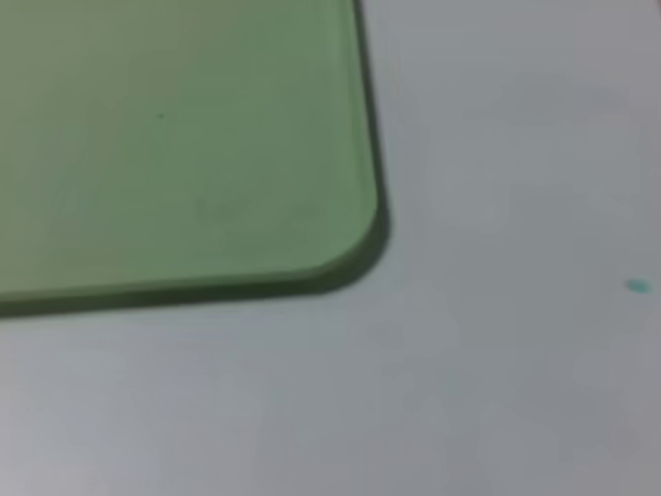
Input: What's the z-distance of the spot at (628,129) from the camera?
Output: around 44.2 centimetres
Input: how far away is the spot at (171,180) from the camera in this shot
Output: around 43.3 centimetres
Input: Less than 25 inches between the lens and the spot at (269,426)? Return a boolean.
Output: true
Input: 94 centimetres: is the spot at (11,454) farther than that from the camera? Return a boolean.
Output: false
